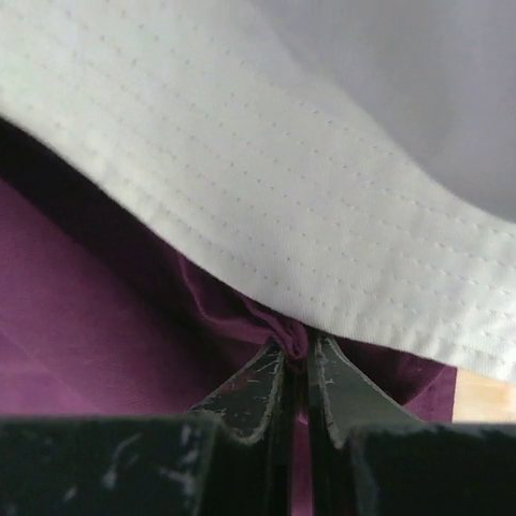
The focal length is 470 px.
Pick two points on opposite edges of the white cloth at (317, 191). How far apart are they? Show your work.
Actual size ≈ 6.0 cm
Edges: (250, 296), (366, 116)
Size in pixels = sqrt((366 - 250)^2 + (296 - 116)^2) = 214 px
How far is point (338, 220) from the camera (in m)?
0.13
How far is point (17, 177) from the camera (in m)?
0.14
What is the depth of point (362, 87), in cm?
11.0
